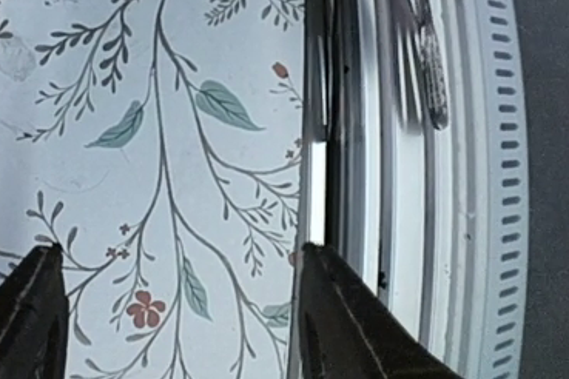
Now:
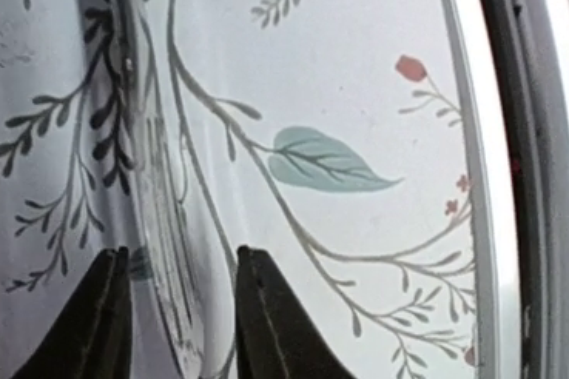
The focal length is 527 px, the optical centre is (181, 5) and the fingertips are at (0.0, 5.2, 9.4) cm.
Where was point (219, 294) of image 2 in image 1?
[152, 167]
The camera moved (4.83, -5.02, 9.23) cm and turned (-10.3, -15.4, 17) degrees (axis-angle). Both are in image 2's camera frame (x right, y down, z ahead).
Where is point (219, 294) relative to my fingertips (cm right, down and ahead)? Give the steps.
Same point in image 1: (152, 167)
Lens distortion: too large to triangulate
Depth ≈ 11.7 cm
Right of the camera ≈ 0.9 cm
Down from the camera ≈ 7.2 cm
From the fingertips = (right, down, depth) - fingertips = (0.9, 7.2, 11.7) - (0.0, 5.2, 9.4) = (0.9, 2.0, 2.3) cm
Between the fingers? no
